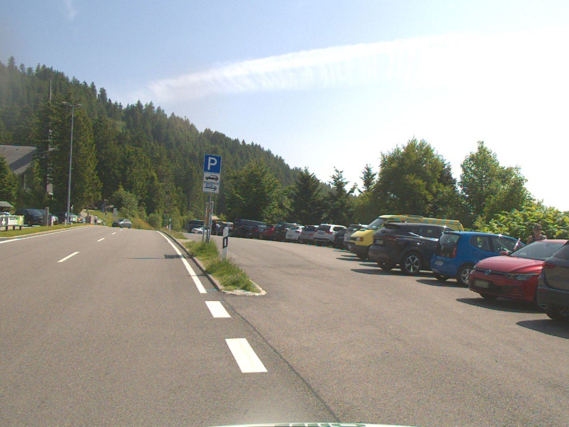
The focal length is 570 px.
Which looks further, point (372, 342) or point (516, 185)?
point (516, 185)

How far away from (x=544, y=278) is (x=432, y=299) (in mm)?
2584

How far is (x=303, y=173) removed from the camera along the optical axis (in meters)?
65.0

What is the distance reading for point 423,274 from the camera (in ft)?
60.8

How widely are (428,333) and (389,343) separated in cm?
115

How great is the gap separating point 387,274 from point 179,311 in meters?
10.1

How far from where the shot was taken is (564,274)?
9.78 m

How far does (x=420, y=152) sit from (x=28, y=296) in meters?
40.0

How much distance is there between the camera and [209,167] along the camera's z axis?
19799 mm

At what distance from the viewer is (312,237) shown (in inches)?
1856

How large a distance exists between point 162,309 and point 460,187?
130ft

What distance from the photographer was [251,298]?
34.4ft

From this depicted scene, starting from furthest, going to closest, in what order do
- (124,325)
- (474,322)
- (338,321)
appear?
1. (474,322)
2. (338,321)
3. (124,325)

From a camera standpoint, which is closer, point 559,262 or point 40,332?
point 40,332

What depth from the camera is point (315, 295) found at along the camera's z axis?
11.5m

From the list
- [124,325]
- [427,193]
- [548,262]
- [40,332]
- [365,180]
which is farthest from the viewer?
[365,180]

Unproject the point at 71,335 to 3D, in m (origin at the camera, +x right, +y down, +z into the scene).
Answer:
(-2.56, 1.40, 6.92)

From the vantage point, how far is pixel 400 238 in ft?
59.2

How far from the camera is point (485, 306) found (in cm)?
1157

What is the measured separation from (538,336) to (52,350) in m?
6.65

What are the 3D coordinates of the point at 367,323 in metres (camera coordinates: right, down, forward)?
(1.25, 1.58, 8.66)

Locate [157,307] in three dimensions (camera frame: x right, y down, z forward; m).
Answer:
(-2.01, 1.42, 9.13)

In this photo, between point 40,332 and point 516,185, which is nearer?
point 40,332
